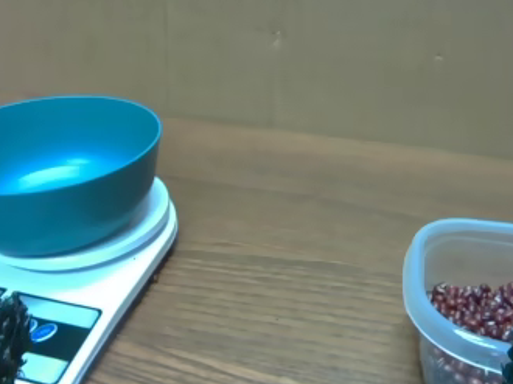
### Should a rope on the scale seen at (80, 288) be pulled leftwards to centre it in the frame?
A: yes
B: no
B: no

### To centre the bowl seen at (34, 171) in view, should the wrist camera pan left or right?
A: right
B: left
B: left

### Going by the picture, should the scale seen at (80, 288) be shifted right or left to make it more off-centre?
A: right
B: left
B: left

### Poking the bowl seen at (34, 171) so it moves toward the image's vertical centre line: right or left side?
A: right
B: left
B: left

